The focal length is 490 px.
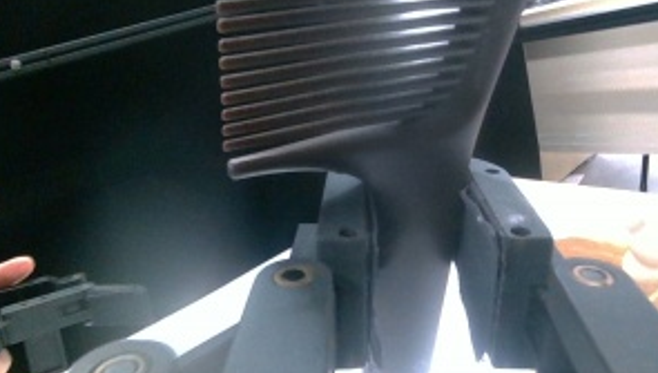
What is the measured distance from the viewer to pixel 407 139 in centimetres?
8.4

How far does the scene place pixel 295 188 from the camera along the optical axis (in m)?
1.338

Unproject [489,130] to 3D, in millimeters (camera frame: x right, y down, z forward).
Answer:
(444, -154, 1299)

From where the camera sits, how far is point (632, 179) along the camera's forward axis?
1733 mm

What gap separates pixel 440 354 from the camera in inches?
12.50

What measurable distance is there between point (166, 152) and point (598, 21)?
1.035 m

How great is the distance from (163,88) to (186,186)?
238 millimetres

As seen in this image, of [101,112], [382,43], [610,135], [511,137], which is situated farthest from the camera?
[610,135]

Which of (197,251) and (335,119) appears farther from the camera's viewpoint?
(197,251)

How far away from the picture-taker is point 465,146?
0.278ft

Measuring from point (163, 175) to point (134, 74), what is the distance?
0.239 m

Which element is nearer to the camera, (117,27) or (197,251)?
(117,27)

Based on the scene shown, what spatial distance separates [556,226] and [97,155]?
99.3 centimetres

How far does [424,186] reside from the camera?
3.47 inches

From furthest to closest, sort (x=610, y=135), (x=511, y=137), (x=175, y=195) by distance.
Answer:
(x=610, y=135) > (x=511, y=137) > (x=175, y=195)

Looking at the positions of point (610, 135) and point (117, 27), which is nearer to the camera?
point (117, 27)

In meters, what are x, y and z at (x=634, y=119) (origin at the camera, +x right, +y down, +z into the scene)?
(0.942, -0.205, 1.406)

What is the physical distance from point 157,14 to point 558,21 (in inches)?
37.65

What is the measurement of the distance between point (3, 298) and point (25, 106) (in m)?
0.884

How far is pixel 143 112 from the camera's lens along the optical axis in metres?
1.147

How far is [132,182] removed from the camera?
1.145 m

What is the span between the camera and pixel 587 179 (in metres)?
1.803

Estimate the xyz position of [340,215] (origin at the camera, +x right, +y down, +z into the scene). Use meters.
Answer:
(0.002, 0.005, 0.083)
